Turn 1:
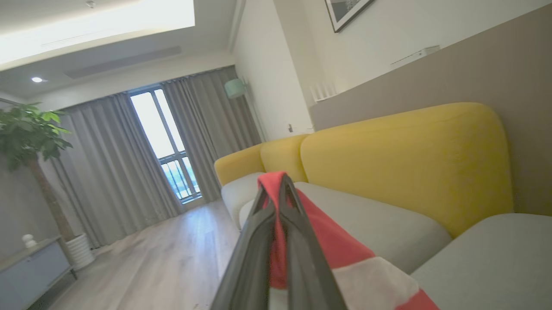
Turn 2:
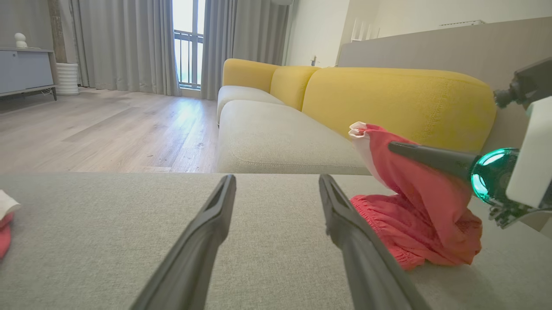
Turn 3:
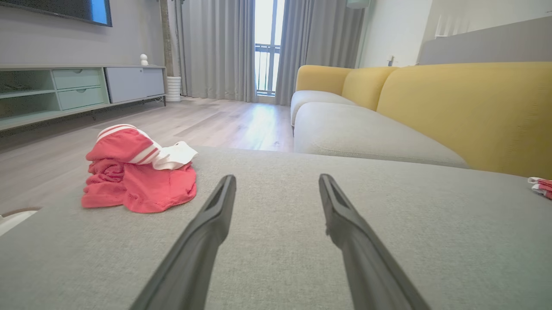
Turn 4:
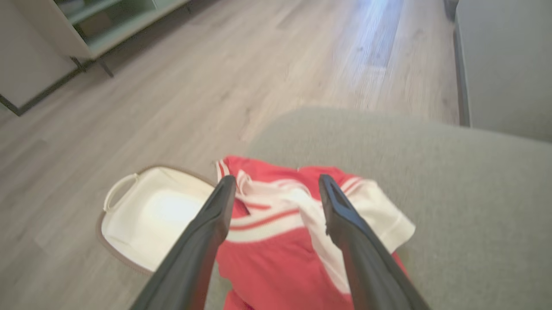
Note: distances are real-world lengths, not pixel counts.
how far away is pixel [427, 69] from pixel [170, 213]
It comes to 129 cm.
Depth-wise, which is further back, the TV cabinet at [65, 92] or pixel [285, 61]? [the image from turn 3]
Pixel [285, 61] is further away.
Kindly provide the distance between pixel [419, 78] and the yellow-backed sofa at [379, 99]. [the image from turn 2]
Close to 16 cm.
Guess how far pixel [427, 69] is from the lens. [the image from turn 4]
Close to 102 cm.
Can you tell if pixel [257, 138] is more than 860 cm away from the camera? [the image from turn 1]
No.
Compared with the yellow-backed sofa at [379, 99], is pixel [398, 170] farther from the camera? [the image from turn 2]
No.
